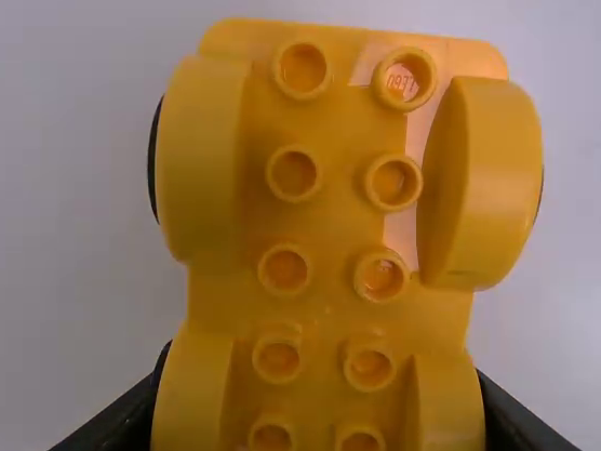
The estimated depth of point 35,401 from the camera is 5 in.
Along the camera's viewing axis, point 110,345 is 5 in out.
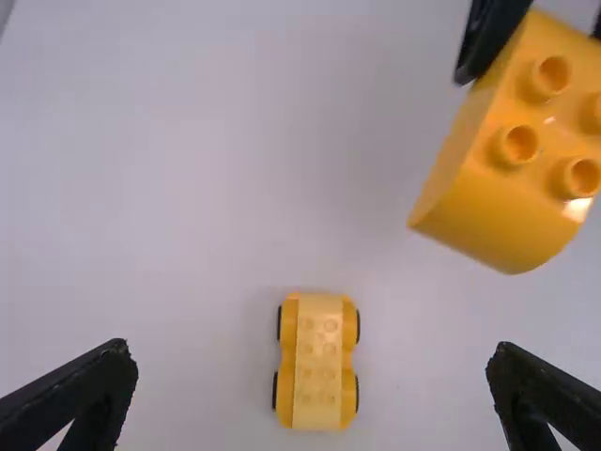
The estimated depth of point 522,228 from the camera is 3 in.
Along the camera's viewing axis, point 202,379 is 11 in out.
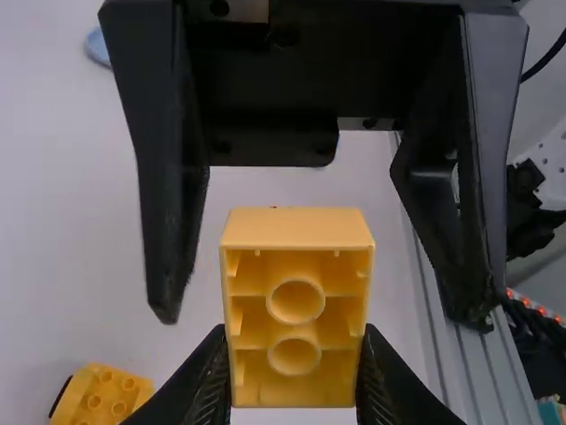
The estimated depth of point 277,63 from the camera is 5 in.
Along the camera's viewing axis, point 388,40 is 4 in out.
